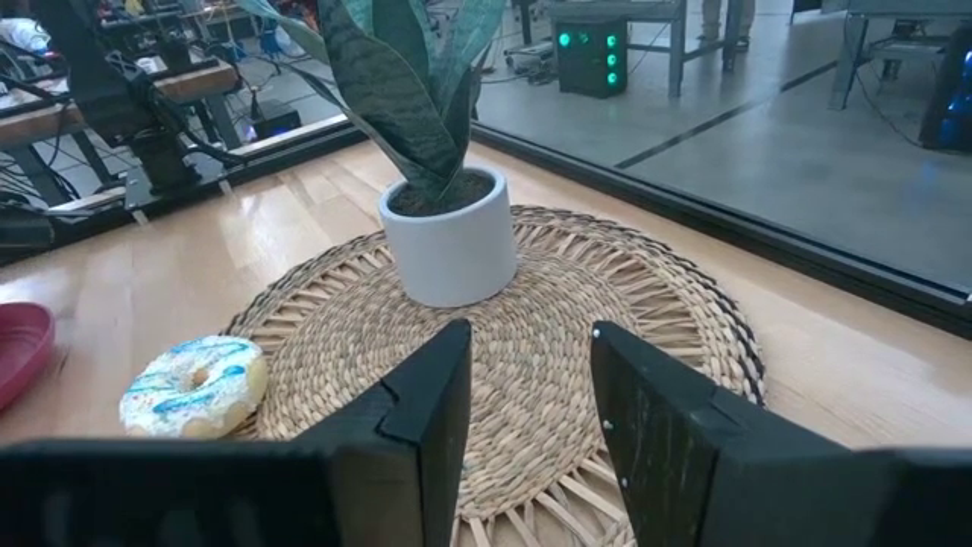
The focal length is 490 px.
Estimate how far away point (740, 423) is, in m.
0.064
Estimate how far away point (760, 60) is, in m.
3.205
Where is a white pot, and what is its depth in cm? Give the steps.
Location: (453, 248)
Edge pixels: (391, 252), (511, 226)
Size in the image = sqrt((511 - 391)**2 + (252 - 226)**2) = 123 px
Actual size ~ 9.1 cm
Depth = focal length * actual size / size in the image = 490 * 9.1 / 123 = 36.3 cm
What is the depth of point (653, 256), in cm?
37.7
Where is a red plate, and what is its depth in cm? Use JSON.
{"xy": [25, 318], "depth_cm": 44.4}
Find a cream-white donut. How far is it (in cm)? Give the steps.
Location: (198, 389)
Edge pixels: (131, 386), (265, 386)
Size in the image = 265 - 131 = 134 px
Actual size ~ 8.0 cm
Depth = focal length * actual size / size in the image = 490 * 8.0 / 134 = 29.3 cm
